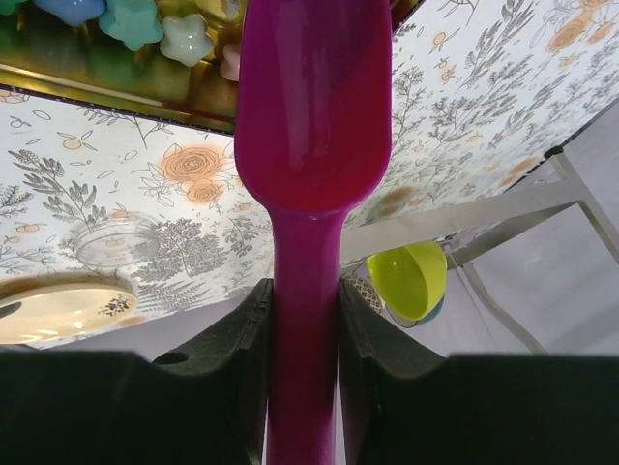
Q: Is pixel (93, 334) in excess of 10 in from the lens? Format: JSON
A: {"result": true}
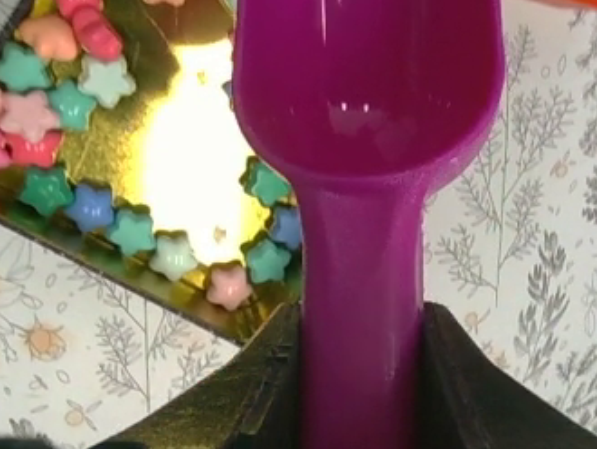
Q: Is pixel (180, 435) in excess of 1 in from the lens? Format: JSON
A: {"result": true}
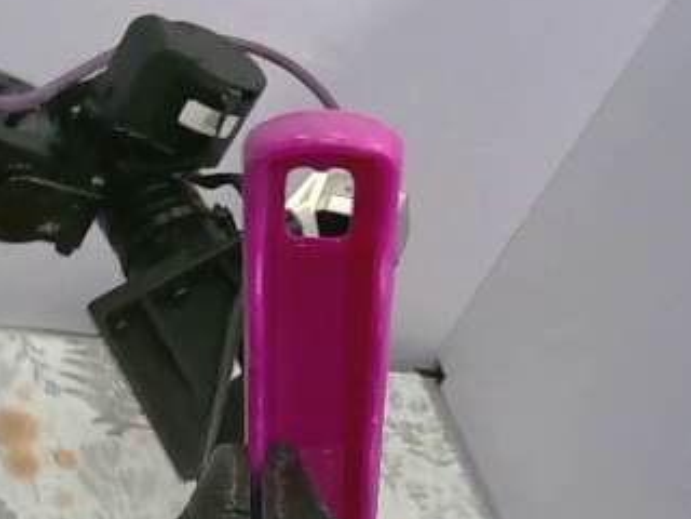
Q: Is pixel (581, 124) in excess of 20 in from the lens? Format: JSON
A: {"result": true}
